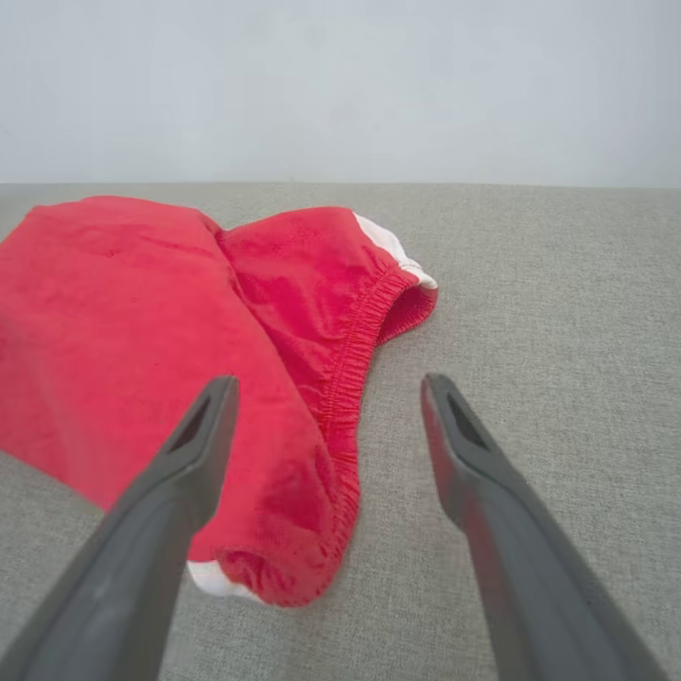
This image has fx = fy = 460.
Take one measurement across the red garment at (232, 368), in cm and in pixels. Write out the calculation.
Physical size ≈ 19.4 cm
Opposite edges: (16, 230), (356, 448)
Size in the image = √((356 - 16)² + (448 - 230)²) = 404 px
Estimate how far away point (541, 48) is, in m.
0.432
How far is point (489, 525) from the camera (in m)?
0.072
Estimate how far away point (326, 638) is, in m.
0.164
